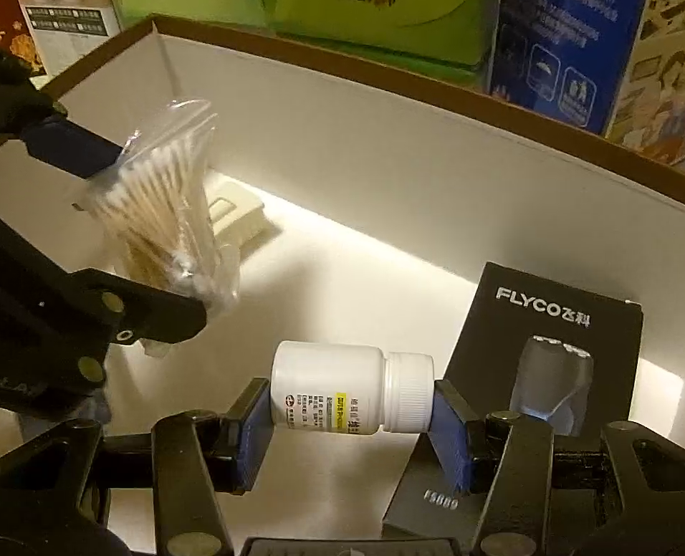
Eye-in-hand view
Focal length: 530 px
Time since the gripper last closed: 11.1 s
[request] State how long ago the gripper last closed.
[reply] 11.1 s
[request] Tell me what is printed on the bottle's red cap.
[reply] The bottle's cap is white, not red, and no printing is visible on it.
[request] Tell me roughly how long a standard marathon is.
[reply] A standard marathon is about 42.2 kilometres long.
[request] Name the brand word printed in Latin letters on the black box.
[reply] FLYCO
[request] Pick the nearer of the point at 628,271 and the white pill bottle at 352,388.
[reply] the white pill bottle at 352,388
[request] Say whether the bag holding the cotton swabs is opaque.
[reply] No, it's see-through.
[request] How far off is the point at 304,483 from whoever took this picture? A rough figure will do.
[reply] around 23 cm
